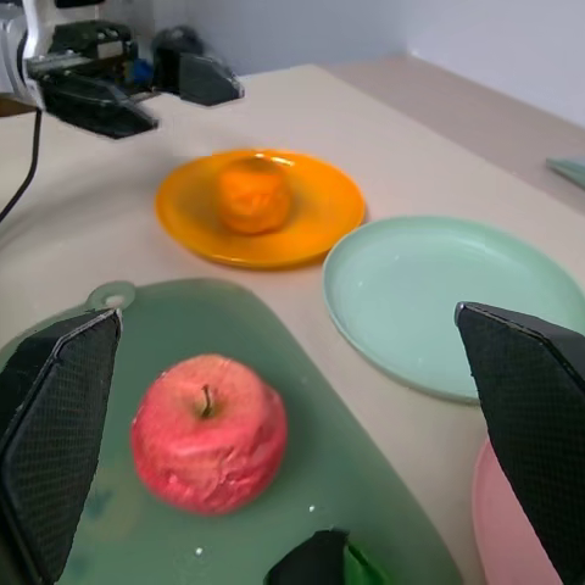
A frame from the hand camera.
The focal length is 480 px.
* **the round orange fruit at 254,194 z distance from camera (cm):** 41.2
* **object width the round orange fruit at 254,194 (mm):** 73
